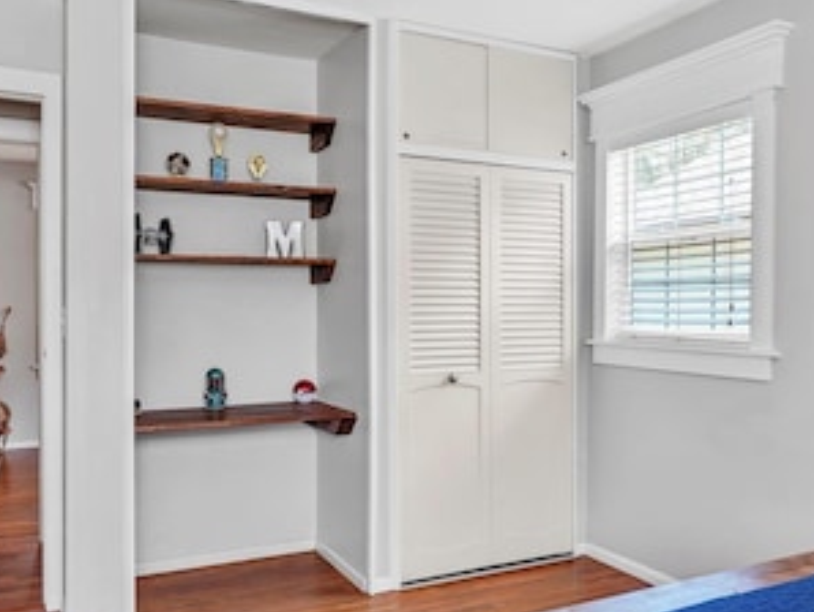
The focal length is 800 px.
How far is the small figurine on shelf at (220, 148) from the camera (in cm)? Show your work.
Opposite edges: (219, 123), (219, 180)
Real size ≈ 25.4 cm
Size in pixels = 180 - 123 = 57 px
Distance from the camera = focal length · real size / size in pixels = 800 · 25.4 / 57 = 356.5 cm
